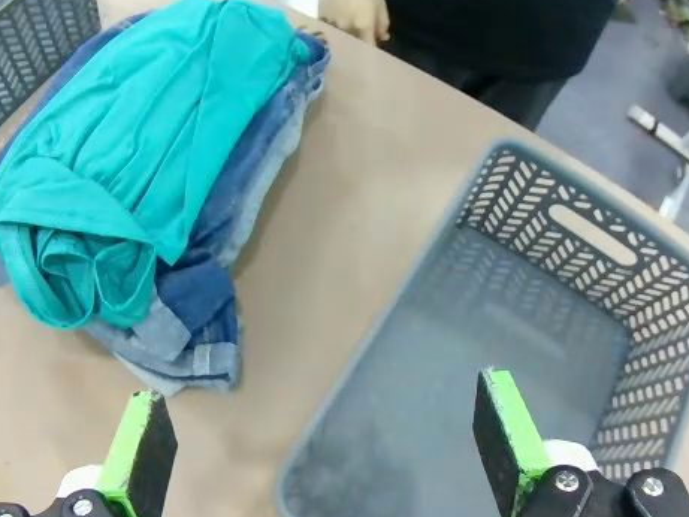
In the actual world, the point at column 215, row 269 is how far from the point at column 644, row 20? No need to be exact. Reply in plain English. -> Roughly 2541 mm.
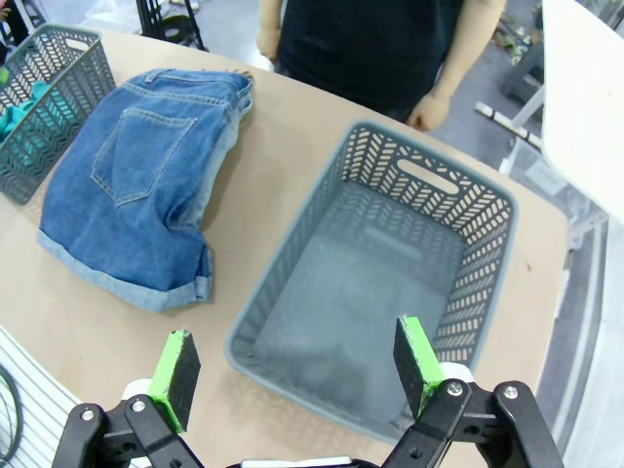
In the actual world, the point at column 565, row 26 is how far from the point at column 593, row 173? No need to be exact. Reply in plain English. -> Roughly 704 mm.
